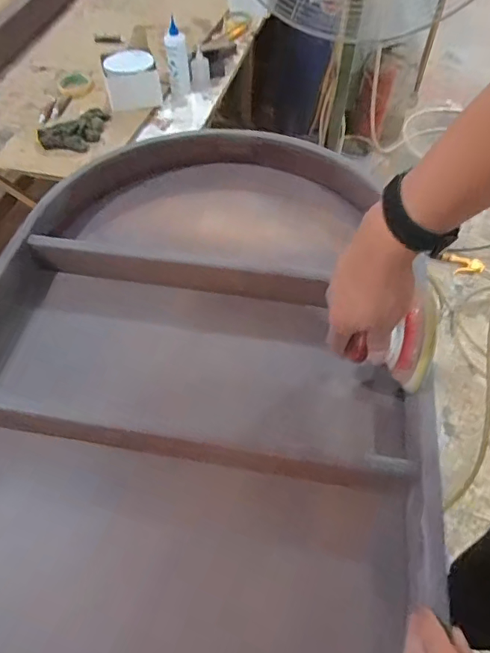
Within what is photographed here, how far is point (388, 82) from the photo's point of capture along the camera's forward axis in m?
2.116

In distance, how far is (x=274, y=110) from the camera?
6.908 ft

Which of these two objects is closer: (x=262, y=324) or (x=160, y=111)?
(x=262, y=324)

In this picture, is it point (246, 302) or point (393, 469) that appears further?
point (246, 302)

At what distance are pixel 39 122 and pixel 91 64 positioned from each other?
0.280 meters

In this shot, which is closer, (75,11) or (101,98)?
(101,98)

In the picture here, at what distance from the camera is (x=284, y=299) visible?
2.268 feet

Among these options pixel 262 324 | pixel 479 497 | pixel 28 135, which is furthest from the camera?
pixel 479 497

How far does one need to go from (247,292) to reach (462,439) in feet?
3.660

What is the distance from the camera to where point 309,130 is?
6.727 feet

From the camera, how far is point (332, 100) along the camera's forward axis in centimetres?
192.6

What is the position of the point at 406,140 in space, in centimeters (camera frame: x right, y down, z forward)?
(81.6, -94.0, 239.6)

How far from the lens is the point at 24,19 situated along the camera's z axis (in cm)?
144.7

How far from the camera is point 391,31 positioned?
1.907 meters

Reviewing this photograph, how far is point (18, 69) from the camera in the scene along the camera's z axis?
131.2 centimetres

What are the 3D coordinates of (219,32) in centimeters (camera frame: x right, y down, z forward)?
(-7.6, -89.7, 144.8)

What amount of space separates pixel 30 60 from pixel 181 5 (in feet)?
1.976

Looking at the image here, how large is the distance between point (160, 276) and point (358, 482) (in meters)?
0.402

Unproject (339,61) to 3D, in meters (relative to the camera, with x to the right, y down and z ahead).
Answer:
(0.279, -0.781, 1.400)

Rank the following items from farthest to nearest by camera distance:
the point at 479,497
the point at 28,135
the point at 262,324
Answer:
the point at 479,497, the point at 28,135, the point at 262,324

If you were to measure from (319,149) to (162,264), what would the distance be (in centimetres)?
35.5

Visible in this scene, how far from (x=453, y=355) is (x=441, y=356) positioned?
4.7 cm

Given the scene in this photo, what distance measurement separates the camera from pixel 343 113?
1.995 m
